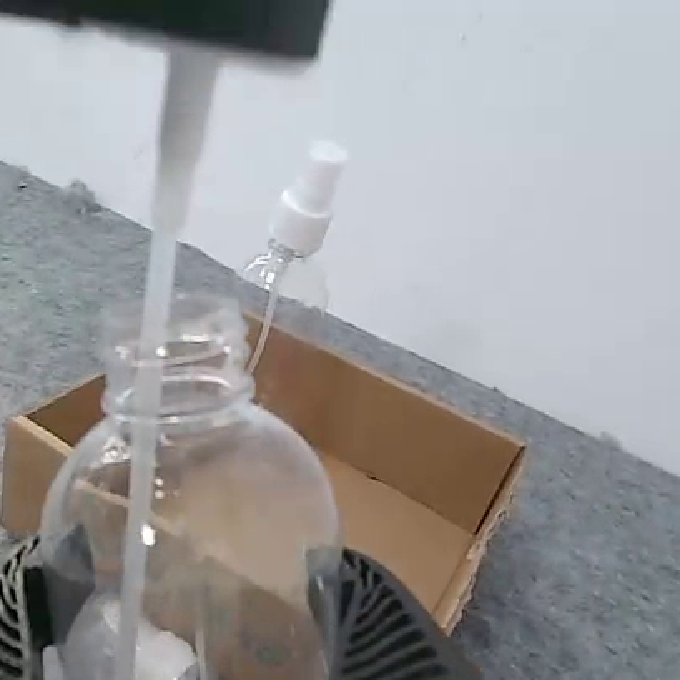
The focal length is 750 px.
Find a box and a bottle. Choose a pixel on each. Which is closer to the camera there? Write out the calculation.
Box: pixel (421, 474), depth ≈ 36.4 cm
Bottle: pixel (240, 536), depth ≈ 11.0 cm
Depths: 11.0 < 36.4
Closer: bottle
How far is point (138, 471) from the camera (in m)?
0.11
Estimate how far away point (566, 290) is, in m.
0.44
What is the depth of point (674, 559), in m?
0.37
